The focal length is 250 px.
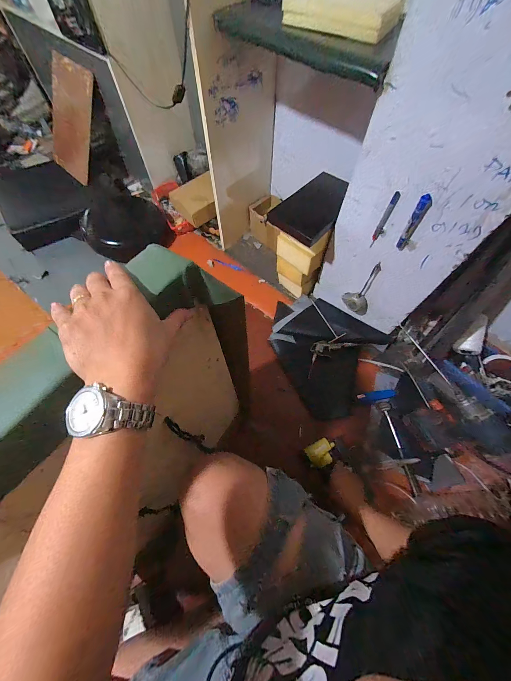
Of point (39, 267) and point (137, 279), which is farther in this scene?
point (39, 267)

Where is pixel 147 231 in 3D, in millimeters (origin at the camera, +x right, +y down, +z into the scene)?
(-567, -569, 1333)

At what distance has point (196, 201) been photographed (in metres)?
1.062

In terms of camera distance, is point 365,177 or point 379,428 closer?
point 365,177

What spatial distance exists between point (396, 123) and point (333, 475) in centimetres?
80.5

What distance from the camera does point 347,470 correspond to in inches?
26.63

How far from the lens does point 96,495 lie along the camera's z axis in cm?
19.5

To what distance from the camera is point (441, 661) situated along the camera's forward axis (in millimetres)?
209

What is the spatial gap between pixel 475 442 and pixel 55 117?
6.305ft

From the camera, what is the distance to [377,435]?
0.764m

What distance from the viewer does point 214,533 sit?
1.234ft

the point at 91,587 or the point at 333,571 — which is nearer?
the point at 91,587

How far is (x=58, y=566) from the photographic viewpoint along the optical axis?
172 millimetres

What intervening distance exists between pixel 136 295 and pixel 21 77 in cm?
197.9

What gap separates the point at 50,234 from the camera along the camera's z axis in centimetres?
109.9

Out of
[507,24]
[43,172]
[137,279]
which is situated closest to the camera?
[137,279]

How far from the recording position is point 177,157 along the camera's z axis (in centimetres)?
113.7

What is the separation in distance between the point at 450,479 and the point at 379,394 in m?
0.297

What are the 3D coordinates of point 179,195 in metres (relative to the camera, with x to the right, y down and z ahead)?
(-0.317, -0.609, 1.064)

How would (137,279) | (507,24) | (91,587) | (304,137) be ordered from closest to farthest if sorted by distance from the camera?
(91,587) < (137,279) < (507,24) < (304,137)

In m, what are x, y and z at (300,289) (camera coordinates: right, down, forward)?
(0.168, -0.189, 0.938)

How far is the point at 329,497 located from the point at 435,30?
921 millimetres

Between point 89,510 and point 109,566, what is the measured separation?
0.148ft
